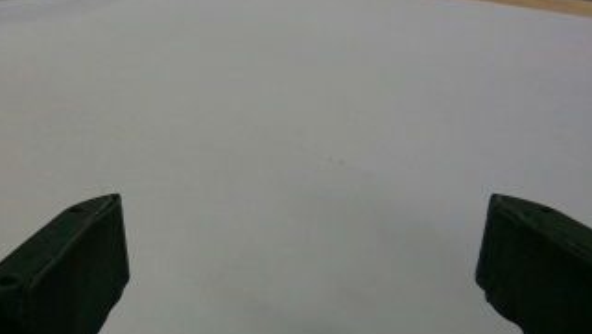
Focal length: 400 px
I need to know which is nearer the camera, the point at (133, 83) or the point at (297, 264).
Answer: The point at (297, 264).
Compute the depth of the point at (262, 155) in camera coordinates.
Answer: ~8.1 inches.
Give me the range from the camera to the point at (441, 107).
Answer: ~9.3 inches.
